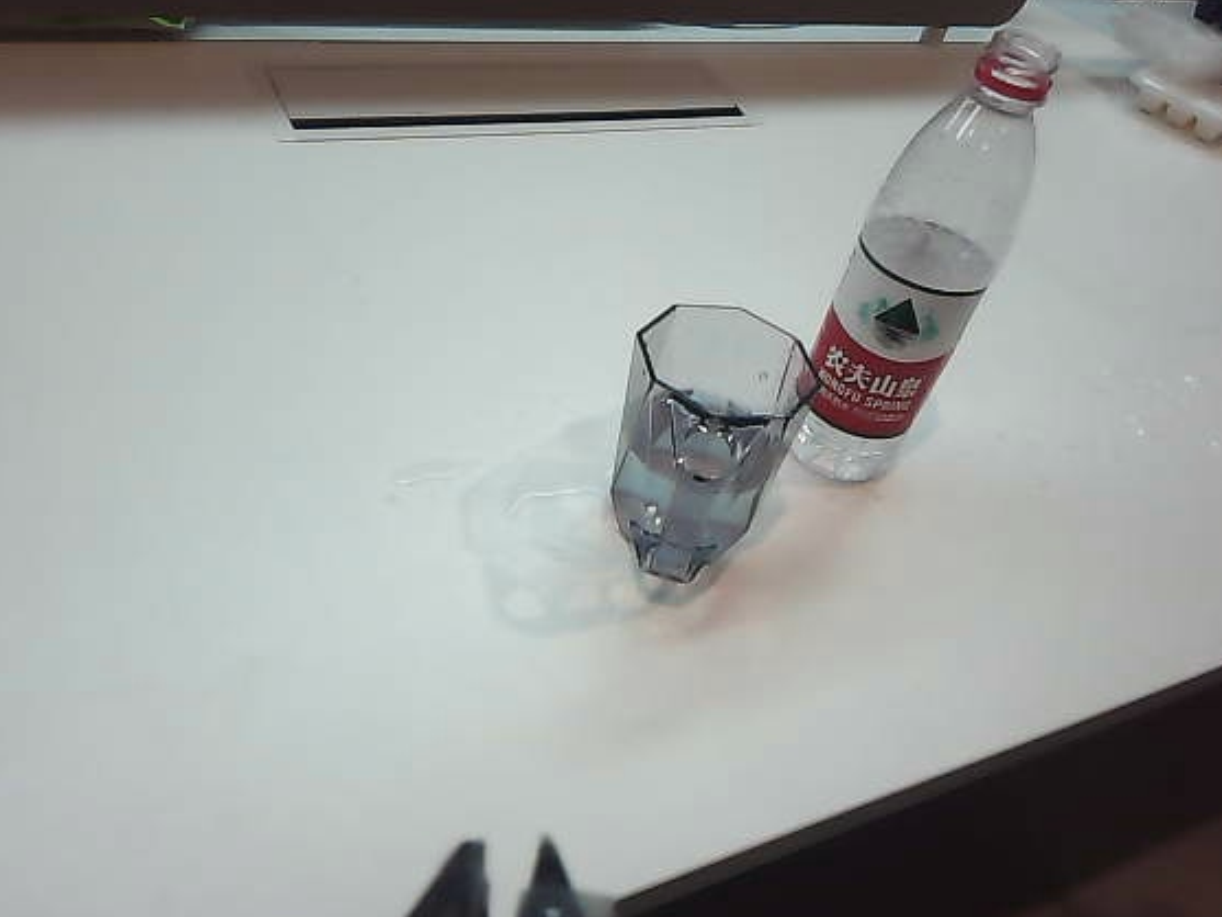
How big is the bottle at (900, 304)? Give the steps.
True size ~ 22.4 cm
Endpoints: (818, 469), (1034, 38)
Size in pixels = sqrt((1034 - 818)**2 + (469 - 38)**2) = 482 px
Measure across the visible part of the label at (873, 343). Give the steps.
True size ~ 6.0 cm
Endpoints: (826, 322), (938, 372)
Size in pixels = sqrt((938 - 826)**2 + (372 - 322)**2) = 123 px
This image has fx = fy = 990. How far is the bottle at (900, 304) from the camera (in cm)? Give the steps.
Depth = focal length * true size / size in pixels = 990 * 22.4 / 482 = 46.0 cm
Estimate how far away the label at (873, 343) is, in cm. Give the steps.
Depth = focal length * true size / size in pixels = 990 * 6.0 / 123 = 48.3 cm
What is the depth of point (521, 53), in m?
0.854
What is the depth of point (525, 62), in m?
0.841
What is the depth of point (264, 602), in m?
0.422
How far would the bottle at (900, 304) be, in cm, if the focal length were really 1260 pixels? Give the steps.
Depth = focal length * true size / size in pixels = 1260 * 22.4 / 482 = 58.6 cm
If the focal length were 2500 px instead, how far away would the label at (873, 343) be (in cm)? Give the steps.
Depth = focal length * true size / size in pixels = 2500 * 6.0 / 123 = 122.0 cm
